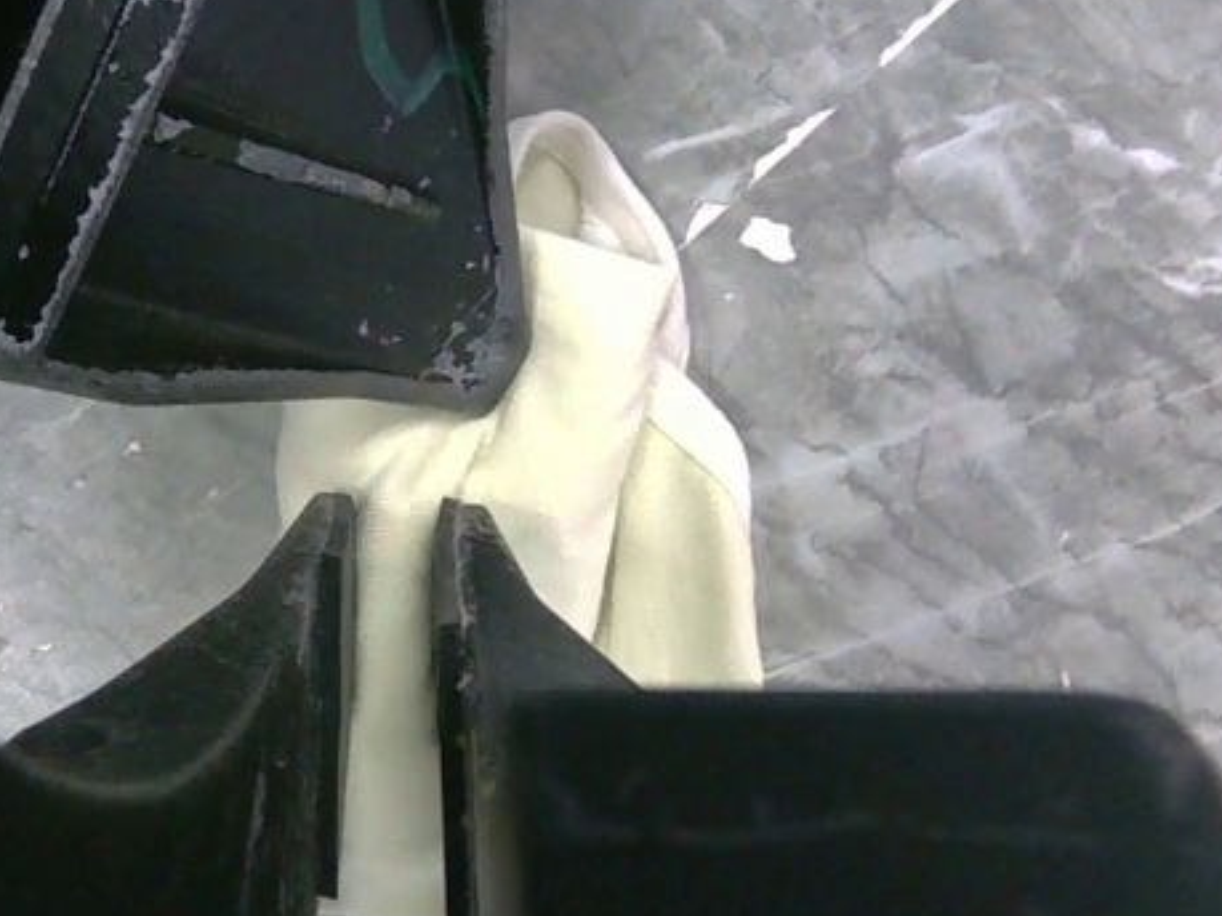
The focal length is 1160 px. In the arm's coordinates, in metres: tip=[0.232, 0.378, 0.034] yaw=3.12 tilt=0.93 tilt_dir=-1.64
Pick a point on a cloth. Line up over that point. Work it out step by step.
Cloth: at (600, 461)
Where the gripper would land: (407, 526)
Error right in the picture: about 0.026 m
Error up in the picture: about 0.009 m
Picture right, in the arm's axes = (cos(yaw), sin(yaw)) = (cos(3.12), sin(3.12)) = (-1.000, 0.022)
Picture up, in the arm's axes = (-sin(yaw), cos(yaw)) = (-0.022, -1.000)
Move = error right * picture right + error up * picture up = 0.026 * (-1.000, 0.022) + 0.009 * (-0.022, -1.000) = (-0.026, -0.008) m
New position = tip + move = (0.232, 0.378) + (-0.026, -0.008) = (0.206, 0.370) m
Length of the move = sqrt((-0.026)^2 + (-0.008)^2) = 0.027 m
Lined up already (within 0.02 m)? 0.027 >= 0.02, so no
